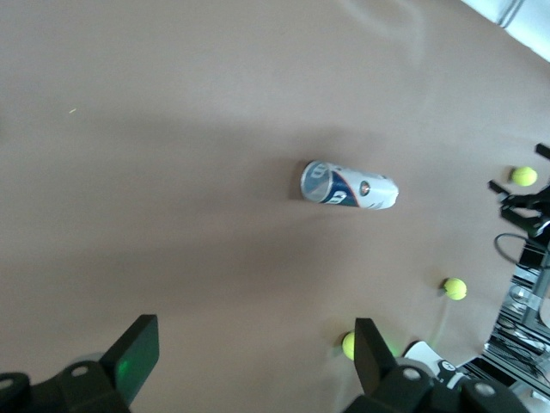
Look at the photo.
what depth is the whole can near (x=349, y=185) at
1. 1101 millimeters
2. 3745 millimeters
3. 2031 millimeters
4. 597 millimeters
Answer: 4.
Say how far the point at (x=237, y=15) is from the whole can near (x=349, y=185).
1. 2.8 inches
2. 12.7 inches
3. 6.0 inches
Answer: 2.
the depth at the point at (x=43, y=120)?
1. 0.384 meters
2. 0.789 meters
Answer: 1.
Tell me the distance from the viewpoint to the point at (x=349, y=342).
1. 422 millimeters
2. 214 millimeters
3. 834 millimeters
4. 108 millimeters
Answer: 3.
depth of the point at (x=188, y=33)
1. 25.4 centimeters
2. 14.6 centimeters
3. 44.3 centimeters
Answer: 3.
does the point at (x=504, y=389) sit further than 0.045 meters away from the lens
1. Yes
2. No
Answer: 1.
